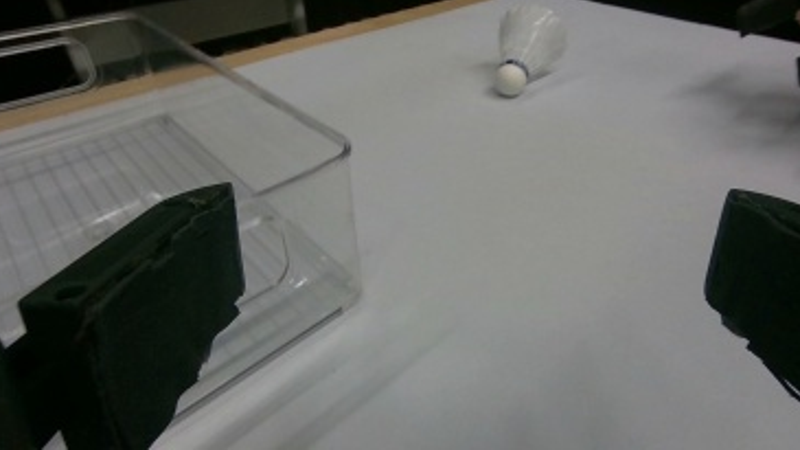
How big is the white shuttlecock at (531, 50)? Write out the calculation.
Actual size: about 6.7 cm
Edge pixels: (529, 82), (535, 5)
Size in pixels = sqrt((535 - 529)^2 + (82 - 5)^2) = 77 px
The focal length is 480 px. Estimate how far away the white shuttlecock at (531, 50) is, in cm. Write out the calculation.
Distance from the camera = focal length * actual size / size in pixels = 480 * 6.7 / 77 = 41.8 cm
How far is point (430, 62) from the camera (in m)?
0.451
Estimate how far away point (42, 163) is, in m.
0.305
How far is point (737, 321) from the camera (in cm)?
8.3
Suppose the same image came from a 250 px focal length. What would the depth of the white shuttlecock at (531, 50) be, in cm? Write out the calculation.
Distance from the camera = focal length * actual size / size in pixels = 250 * 6.7 / 77 = 21.8 cm
